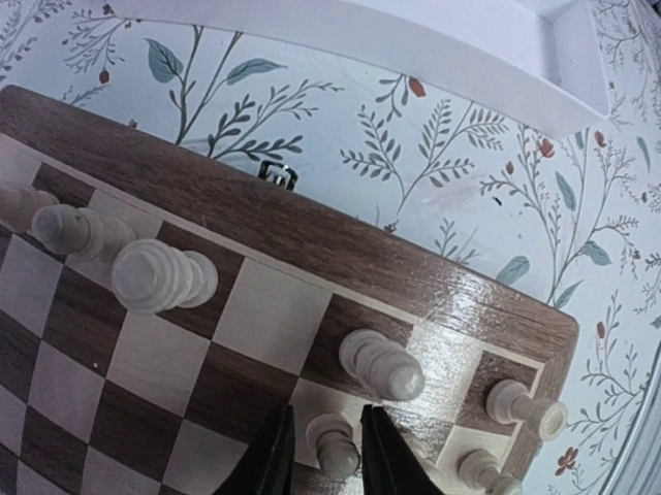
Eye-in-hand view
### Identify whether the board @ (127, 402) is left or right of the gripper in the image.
In the photo, the board @ (127, 402) is found to the left of the gripper.

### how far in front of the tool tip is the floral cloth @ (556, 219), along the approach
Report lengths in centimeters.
Ignoring sideways offset, the floral cloth @ (556, 219) is ahead of the fingertips along the gripper's pointing direction by 8.6 centimeters.

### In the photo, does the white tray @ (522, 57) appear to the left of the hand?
no

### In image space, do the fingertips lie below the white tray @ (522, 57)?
Yes.

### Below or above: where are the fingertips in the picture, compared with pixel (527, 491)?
In the picture, the fingertips are above pixel (527, 491).

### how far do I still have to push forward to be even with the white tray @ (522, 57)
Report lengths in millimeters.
The white tray @ (522, 57) lies ahead of the gripper tips, along the gripper axis, by 135 millimeters.

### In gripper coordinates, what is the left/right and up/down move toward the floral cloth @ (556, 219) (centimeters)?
Aligning the claw with the floral cloth @ (556, 219) in the gripper's own frame takes 11.9 centimeters right and 3.0 centimeters up.

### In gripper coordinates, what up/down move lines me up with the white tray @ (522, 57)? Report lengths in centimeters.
The up/down move of the end effector in its own frame that lines it up with the white tray @ (522, 57) is 11.4 centimeters up.

